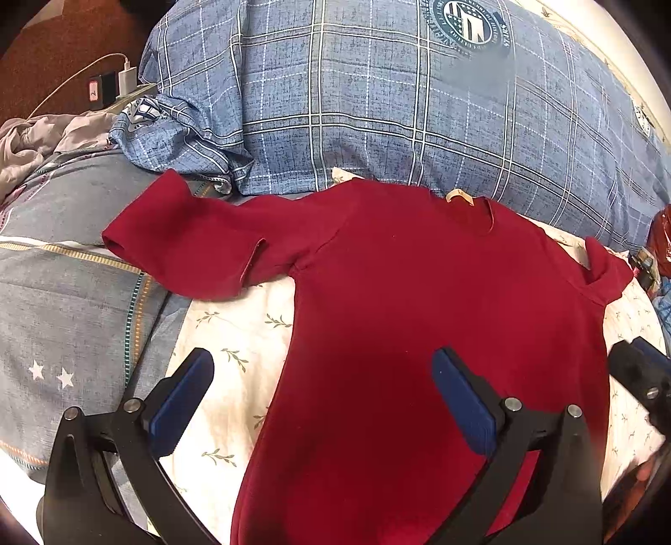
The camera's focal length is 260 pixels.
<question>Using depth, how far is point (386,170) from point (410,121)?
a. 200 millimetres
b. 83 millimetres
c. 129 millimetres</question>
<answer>b.</answer>
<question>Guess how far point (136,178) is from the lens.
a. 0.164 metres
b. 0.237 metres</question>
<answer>b.</answer>
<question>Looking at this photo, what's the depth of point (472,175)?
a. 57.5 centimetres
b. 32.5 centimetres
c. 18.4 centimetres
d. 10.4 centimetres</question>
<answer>b.</answer>
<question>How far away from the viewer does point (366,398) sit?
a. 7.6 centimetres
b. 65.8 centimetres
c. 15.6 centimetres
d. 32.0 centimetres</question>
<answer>c.</answer>
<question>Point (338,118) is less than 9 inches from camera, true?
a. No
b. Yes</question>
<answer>a.</answer>
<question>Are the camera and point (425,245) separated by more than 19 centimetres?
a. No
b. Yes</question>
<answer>b.</answer>
